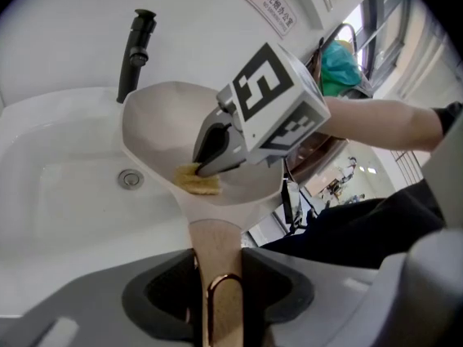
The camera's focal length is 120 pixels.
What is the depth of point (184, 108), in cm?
25.9
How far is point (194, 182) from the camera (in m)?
0.202
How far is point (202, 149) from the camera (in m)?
0.193
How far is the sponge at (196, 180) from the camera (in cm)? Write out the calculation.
True size ≈ 8.3 cm
Edges: (177, 168), (218, 193)
Size in the image = √((218 - 177)² + (193 - 168)²) = 48 px
Distance = focal length × true size / size in the image = 120 × 8.3 / 48 = 20.8 cm
